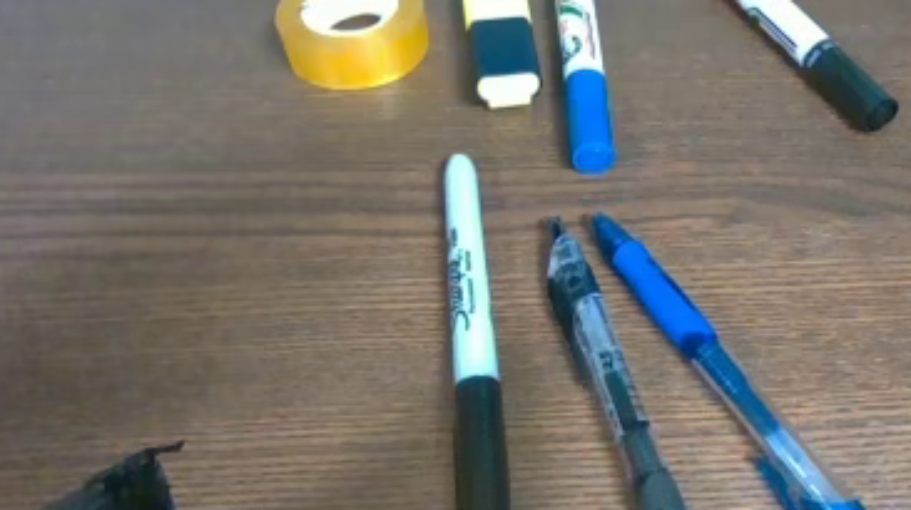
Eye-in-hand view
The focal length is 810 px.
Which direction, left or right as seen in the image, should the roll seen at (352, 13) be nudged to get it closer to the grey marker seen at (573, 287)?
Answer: Right.
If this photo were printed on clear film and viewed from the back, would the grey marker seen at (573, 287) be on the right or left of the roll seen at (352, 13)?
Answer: Left.
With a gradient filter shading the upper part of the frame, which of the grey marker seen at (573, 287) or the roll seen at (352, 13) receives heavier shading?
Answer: The roll.
